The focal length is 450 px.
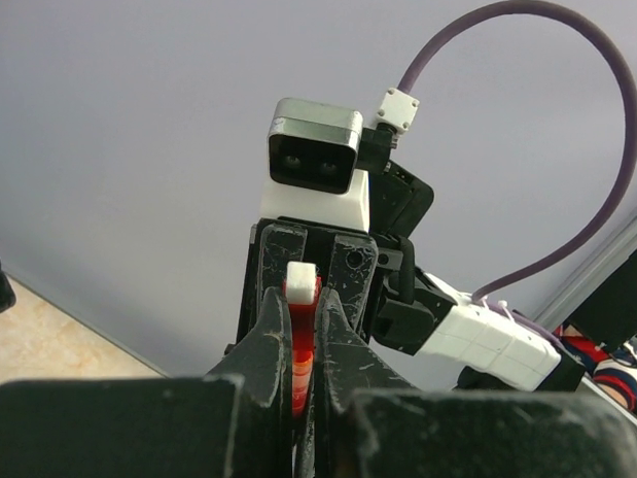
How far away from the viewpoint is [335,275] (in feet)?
0.699

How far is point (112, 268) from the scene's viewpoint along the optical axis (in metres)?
0.741

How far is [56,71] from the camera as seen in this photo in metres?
0.654

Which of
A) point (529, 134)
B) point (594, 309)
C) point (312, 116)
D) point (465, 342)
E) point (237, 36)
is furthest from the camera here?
point (594, 309)

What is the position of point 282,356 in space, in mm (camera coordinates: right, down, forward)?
(-7, 23, 88)

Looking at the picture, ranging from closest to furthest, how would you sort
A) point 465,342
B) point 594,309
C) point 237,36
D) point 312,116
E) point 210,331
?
1. point 312,116
2. point 465,342
3. point 237,36
4. point 210,331
5. point 594,309

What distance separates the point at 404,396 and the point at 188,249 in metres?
0.739

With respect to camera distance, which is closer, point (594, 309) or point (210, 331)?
point (210, 331)

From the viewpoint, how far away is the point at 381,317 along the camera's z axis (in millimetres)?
321

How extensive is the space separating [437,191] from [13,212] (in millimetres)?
693

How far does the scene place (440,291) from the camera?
0.370 m

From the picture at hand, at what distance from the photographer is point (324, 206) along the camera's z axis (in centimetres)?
23.2

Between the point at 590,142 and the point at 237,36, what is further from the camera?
the point at 590,142

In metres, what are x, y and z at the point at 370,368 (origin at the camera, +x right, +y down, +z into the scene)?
(0.010, 0.024, 0.082)

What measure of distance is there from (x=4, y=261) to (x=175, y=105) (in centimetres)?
38.2

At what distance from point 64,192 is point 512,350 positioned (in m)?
0.683

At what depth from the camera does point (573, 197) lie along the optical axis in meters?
0.732

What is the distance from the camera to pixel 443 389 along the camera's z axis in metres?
0.738

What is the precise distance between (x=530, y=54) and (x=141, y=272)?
705 millimetres

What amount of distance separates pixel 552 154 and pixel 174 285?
65.4 centimetres

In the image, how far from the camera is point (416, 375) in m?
0.771

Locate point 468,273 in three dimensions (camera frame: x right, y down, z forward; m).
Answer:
(0.254, 0.059, 0.762)

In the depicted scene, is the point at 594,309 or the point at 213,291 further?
the point at 594,309
